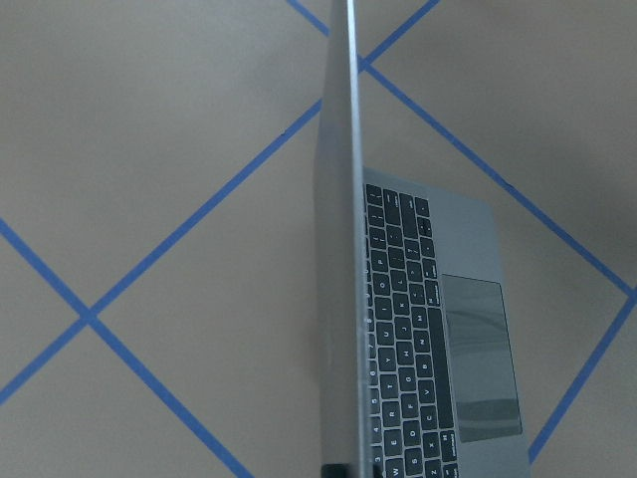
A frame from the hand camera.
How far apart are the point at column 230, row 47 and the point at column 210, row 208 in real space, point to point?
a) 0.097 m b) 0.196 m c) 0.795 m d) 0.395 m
b) 0.196 m

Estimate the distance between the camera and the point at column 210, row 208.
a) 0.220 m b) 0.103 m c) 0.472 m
c) 0.472 m

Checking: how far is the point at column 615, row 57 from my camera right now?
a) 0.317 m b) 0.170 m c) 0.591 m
c) 0.591 m

